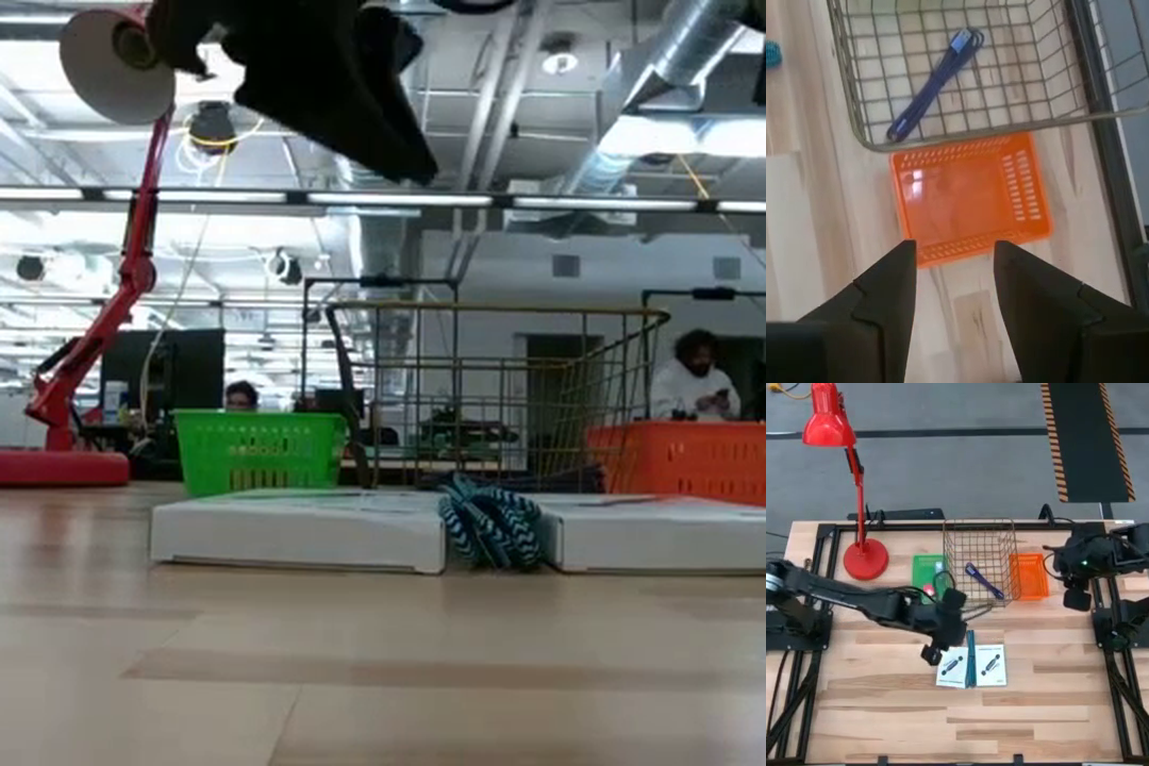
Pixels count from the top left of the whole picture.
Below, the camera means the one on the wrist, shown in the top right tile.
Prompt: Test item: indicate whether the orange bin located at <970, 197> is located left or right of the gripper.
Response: My answer: right.

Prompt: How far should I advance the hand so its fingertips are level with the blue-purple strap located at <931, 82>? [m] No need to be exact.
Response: Around 0.32m forward.

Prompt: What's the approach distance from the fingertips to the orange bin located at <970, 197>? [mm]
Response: About 275mm, forward only.

